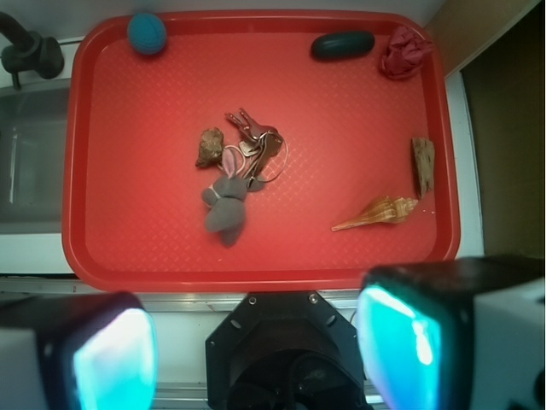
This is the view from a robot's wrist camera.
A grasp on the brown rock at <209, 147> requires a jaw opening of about 2.3 cm.
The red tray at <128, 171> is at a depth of 29.4 cm.
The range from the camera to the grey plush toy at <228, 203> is 26.1 cm.
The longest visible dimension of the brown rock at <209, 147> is 3.9 cm.
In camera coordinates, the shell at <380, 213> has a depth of 27.7 cm.
